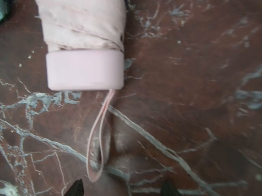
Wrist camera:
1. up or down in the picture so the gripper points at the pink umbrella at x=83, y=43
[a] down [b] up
b
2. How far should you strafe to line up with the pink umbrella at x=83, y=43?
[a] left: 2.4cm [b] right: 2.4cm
a
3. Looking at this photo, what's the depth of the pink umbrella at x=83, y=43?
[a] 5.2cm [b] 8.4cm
b
